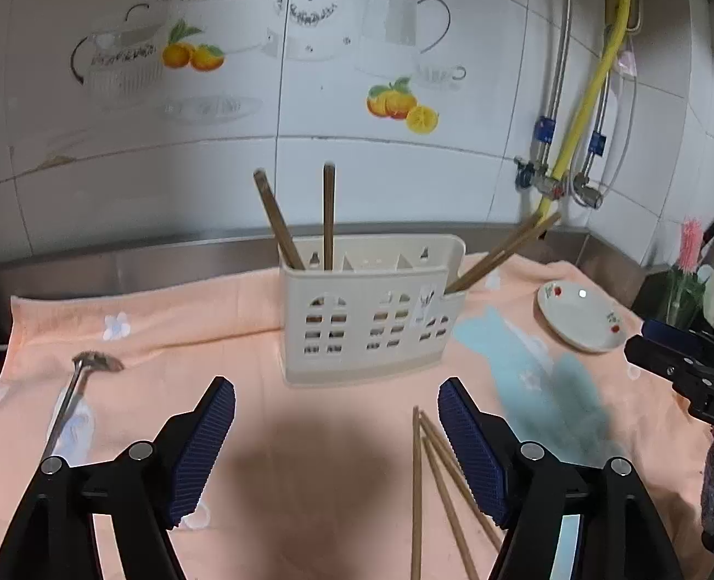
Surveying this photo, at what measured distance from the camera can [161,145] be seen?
28.8 cm

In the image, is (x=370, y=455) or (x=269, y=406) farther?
(x=269, y=406)

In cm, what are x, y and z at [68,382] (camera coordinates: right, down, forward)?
(-30.1, 9.8, 24.9)

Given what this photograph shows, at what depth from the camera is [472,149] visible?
424 mm

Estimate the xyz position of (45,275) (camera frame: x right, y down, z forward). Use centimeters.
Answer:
(-37.1, -1.9, 27.6)

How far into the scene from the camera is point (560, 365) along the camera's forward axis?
0.417m

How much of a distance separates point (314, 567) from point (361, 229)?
0.367 meters

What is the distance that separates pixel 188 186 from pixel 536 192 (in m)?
0.531

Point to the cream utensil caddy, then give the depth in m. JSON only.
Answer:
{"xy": [372, 319], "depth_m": 0.311}

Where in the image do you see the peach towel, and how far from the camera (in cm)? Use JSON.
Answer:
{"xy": [279, 489], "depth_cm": 24.2}

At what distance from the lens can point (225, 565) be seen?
0.577ft

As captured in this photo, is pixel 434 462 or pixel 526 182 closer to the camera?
pixel 434 462

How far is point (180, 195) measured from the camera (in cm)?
32.7

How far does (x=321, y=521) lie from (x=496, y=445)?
21.6 cm

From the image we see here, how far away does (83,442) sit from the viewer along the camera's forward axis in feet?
0.691

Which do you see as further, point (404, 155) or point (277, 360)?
point (404, 155)

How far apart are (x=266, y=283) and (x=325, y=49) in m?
0.273

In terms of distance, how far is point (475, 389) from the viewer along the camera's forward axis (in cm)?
36.9

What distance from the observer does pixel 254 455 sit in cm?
26.5
